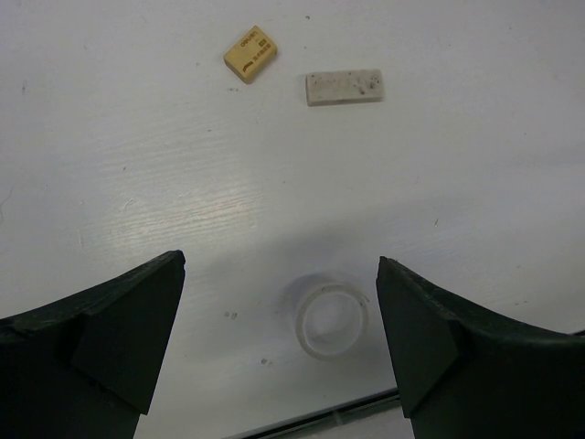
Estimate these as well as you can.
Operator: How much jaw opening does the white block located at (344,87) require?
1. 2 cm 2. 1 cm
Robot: 1.
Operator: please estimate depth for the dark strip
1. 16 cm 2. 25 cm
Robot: 2.
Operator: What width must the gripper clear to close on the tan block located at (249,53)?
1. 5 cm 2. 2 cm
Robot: 2.
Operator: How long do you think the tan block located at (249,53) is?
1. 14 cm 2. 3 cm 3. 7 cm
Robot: 2.
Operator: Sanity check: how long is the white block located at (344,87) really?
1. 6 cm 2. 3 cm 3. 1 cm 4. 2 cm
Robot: 1.
